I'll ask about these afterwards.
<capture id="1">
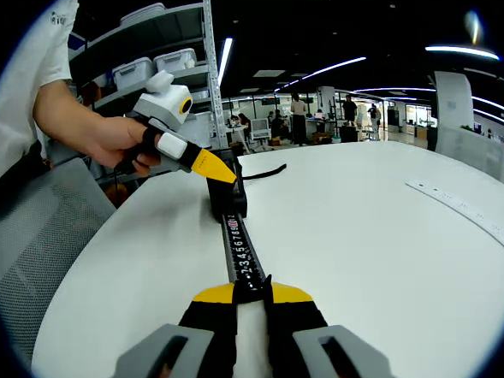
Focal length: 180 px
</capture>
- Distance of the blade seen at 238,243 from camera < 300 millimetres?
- yes
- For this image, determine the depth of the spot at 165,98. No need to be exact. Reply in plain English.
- From the lens, the spot at 165,98 is about 205 millimetres away.
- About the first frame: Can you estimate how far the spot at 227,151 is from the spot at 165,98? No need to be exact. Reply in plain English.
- distance from the spot at 165,98 to the spot at 227,151 is roughly 118 millimetres
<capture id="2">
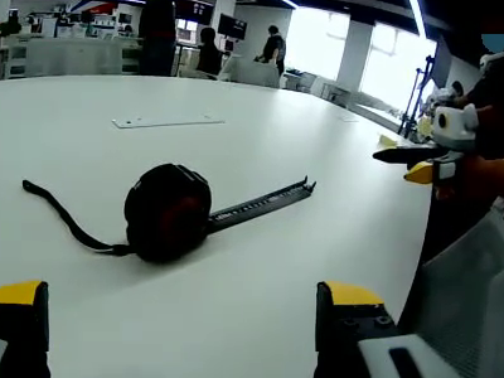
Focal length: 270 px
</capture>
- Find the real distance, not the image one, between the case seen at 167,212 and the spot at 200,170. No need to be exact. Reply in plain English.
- In the real scene, the case seen at 167,212 and the spot at 200,170 are separated by 210 millimetres, point to point.
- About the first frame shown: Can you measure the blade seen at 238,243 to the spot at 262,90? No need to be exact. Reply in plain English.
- distance from the blade seen at 238,243 to the spot at 262,90 is roughly 6138 millimetres
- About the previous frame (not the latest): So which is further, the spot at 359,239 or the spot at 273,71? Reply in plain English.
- Looking at the spot at 359,239 and the spot at 273,71, the one further back is the spot at 273,71.
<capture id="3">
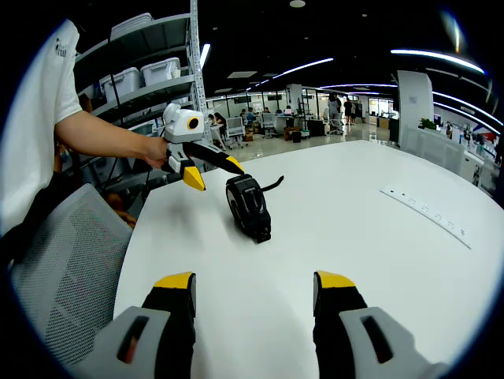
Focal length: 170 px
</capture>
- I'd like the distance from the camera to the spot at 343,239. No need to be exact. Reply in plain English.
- The spot at 343,239 sits 220 millimetres from the camera.
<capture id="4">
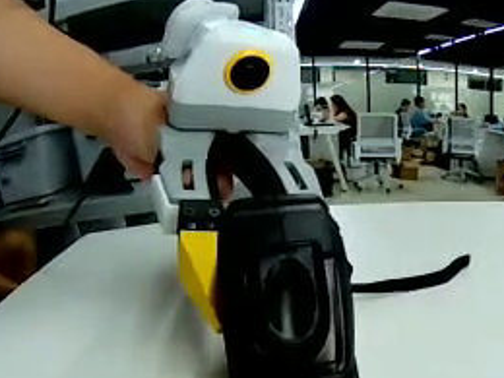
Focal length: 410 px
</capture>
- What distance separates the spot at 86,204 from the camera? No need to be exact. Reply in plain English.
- The depth at the spot at 86,204 is 1014 millimetres.
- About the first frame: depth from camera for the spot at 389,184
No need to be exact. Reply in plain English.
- Looking through the camera, the spot at 389,184 is about 252 millimetres away.
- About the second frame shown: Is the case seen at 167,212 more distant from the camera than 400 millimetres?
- no
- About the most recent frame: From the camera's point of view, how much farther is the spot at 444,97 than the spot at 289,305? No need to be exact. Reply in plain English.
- The spot at 444,97 is more remote from the camera than the spot at 289,305 by 5259 millimetres.
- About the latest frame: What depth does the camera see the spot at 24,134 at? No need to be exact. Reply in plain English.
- The depth at the spot at 24,134 is 1232 millimetres.
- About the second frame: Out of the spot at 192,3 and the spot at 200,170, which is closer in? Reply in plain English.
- Of the spot at 192,3 and the spot at 200,170, the shallower in depth is the spot at 200,170.
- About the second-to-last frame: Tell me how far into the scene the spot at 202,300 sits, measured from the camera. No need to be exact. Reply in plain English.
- The spot at 202,300 lies at roughly 164 millimetres from the camera.
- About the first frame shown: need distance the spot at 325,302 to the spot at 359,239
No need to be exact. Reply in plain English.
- The vector from the spot at 325,302 to the spot at 359,239 has a length of 82 millimetres.
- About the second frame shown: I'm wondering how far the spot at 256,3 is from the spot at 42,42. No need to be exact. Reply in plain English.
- The spot at 42,42 and the spot at 256,3 are 7159 millimetres apart.
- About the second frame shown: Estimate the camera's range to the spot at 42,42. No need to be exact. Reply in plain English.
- The spot at 42,42 has a depth from the camera of 682 millimetres.
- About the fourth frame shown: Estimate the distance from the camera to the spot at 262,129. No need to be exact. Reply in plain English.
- Measured from the camera, the spot at 262,129 is 247 millimetres away.
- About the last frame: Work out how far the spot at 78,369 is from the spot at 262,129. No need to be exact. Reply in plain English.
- A straight line from the spot at 78,369 to the spot at 262,129 would be 173 millimetres long.
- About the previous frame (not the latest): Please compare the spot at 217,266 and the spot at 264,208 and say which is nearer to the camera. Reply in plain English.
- The nearer to the camera, of the spot at 217,266 and the spot at 264,208, is the spot at 217,266.
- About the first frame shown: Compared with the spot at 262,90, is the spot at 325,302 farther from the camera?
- no
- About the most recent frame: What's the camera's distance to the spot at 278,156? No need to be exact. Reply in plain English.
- The range from the camera to the spot at 278,156 is 247 millimetres.
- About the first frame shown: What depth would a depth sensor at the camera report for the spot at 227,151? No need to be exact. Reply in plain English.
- Looking through the camera, the spot at 227,151 is about 232 millimetres away.
